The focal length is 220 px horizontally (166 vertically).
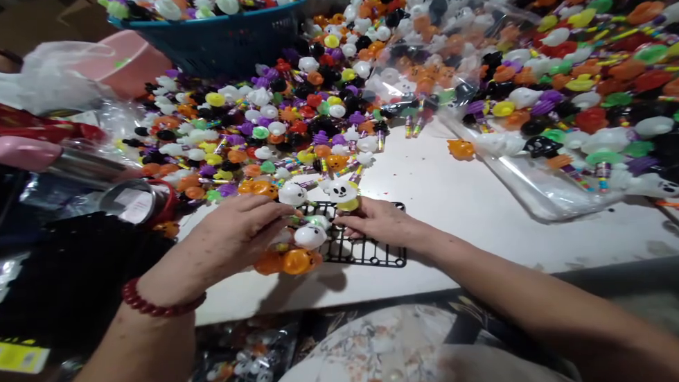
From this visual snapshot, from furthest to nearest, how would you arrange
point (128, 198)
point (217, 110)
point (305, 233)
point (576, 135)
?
point (128, 198), point (217, 110), point (576, 135), point (305, 233)

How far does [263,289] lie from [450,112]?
1.625 ft

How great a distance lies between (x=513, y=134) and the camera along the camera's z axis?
0.356m

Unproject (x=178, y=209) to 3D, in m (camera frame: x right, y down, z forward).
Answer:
(-0.322, 0.048, 0.468)

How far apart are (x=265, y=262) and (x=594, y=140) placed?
18.88 inches

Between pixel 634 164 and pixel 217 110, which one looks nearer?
pixel 634 164

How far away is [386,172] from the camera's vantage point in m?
0.397

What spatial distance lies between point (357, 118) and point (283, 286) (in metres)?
0.416

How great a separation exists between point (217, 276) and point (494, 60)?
0.596 m

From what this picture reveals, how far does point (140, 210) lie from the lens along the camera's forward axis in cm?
48.4

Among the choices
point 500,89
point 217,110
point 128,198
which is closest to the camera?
point 500,89

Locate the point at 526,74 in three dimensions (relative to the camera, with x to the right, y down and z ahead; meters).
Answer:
(0.317, -0.262, 0.335)

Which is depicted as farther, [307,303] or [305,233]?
[307,303]

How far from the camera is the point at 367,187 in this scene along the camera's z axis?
0.392m

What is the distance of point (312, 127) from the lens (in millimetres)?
430

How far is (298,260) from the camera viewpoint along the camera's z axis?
244 millimetres

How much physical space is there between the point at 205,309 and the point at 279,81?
0.522 metres

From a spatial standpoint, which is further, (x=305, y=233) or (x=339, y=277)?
(x=339, y=277)

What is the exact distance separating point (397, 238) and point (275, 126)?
33.2 centimetres

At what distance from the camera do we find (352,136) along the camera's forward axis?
413 millimetres

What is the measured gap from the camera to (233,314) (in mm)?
366

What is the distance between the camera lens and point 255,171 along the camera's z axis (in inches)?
16.53

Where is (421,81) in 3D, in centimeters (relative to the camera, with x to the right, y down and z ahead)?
(16.0, -28.4, 40.0)
